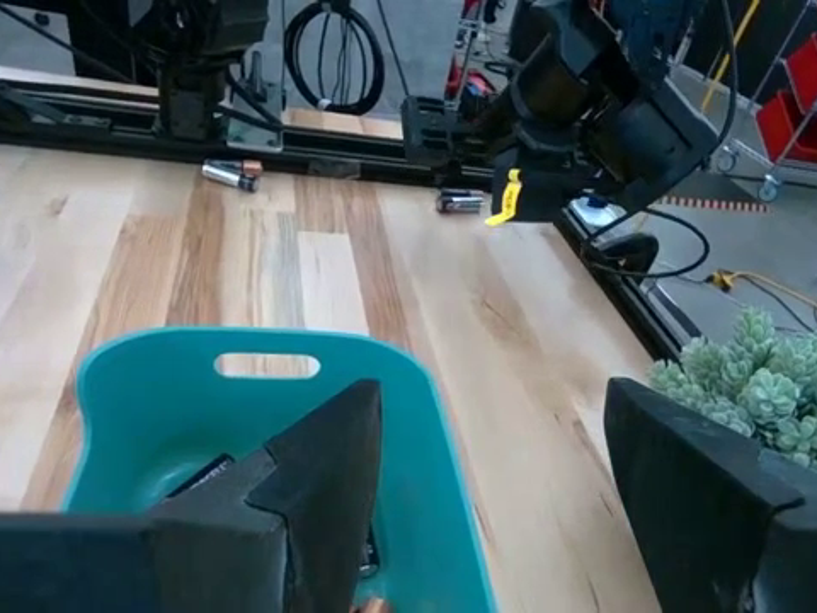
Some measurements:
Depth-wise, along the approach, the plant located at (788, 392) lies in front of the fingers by 10 cm.
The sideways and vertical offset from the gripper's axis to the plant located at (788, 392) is 13 cm right and 5 cm down.
